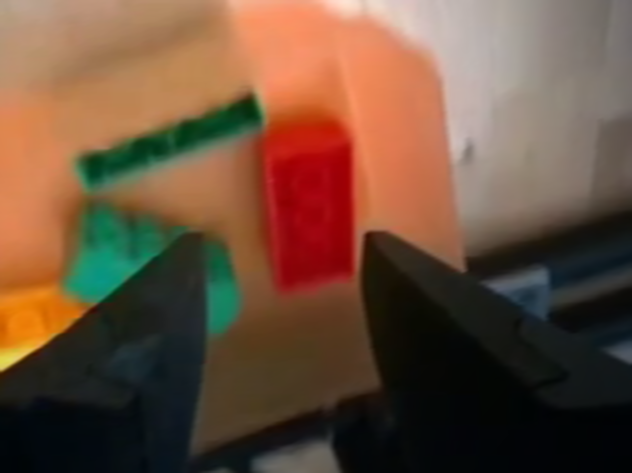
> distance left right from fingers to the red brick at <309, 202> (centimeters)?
1.6 cm to the right
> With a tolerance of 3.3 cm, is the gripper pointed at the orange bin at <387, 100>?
no
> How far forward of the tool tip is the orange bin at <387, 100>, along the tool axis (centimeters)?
13.4 cm
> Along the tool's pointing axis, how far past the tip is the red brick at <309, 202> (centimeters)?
10.7 cm
